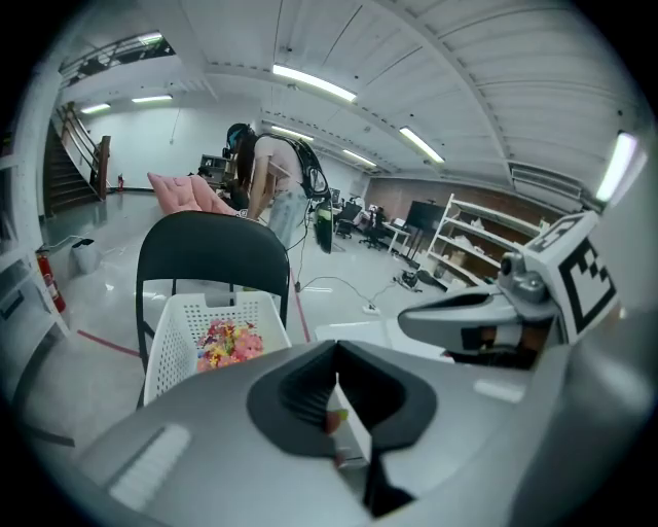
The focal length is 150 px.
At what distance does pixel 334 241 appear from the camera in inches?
144.39

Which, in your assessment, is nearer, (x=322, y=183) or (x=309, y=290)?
(x=322, y=183)

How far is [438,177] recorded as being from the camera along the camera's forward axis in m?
3.558

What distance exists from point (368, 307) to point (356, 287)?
41.9cm

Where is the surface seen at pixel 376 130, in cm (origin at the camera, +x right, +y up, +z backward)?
(101.2, 312.1, -290.7)

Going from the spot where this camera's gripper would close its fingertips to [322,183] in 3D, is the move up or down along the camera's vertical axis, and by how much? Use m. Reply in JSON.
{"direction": "up", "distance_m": 0.577}

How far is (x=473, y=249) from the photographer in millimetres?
2310

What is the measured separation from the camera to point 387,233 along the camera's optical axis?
4573 mm

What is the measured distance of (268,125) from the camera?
11.440ft

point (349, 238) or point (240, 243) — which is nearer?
point (240, 243)

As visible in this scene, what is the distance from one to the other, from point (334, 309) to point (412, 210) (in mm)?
3868

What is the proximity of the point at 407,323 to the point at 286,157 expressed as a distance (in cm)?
105.3

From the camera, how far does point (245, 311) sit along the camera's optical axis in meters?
0.376

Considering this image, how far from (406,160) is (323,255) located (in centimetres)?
405.8

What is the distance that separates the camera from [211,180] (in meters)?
2.685

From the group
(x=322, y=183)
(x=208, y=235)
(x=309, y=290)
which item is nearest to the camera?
(x=208, y=235)

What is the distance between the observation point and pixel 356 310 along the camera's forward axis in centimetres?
148.9

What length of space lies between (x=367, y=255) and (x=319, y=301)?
2238mm

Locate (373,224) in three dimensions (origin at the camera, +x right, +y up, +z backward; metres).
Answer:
(1.192, 1.134, -4.454)

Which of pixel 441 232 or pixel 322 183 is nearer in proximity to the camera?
pixel 322 183

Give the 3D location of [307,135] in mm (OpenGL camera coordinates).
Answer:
(-751, 3731, -3738)

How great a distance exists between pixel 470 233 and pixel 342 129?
4.071 m

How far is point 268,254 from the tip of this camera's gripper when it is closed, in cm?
35.9

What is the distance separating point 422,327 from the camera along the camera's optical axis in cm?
12.2

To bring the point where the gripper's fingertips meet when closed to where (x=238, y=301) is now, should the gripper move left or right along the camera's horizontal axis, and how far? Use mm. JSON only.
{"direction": "left", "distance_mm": 254}

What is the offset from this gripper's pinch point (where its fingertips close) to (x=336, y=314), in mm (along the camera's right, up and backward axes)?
(20, -410, -1242)

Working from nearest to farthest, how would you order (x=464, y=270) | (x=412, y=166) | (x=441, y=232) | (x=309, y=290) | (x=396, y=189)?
(x=309, y=290) < (x=464, y=270) < (x=441, y=232) < (x=412, y=166) < (x=396, y=189)
